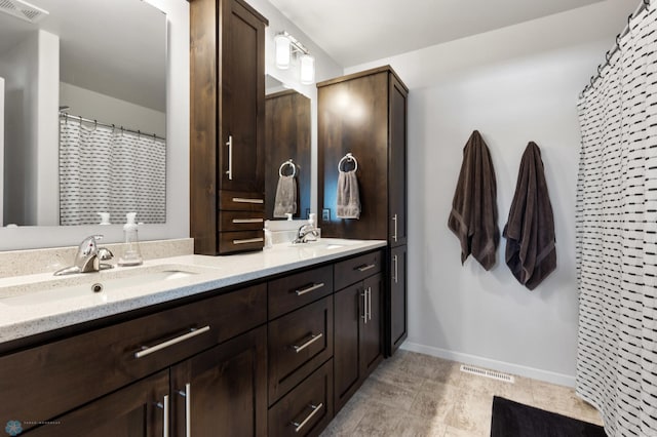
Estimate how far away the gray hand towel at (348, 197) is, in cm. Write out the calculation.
Opposite edges: (349, 171), (349, 219)
True size ≈ 36.1 cm
Size in the image = 219 − 171 = 48 px
Focal length ≈ 310 px
Depth = focal length × true size / size in the image = 310 × 36.1 / 48 = 233.1 cm
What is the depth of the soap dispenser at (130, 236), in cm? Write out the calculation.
Opposite edges: (130, 211), (130, 266)
True size ≈ 22.1 cm
Size in the image = 266 − 211 = 55 px
Depth = focal length × true size / size in the image = 310 × 22.1 / 55 = 124.6 cm
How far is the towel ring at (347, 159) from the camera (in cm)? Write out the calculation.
Opposite edges: (337, 165), (358, 165)
True size ≈ 16.1 cm
Size in the image = 358 − 337 = 21 px
Depth = focal length × true size / size in the image = 310 × 16.1 / 21 = 237.7 cm
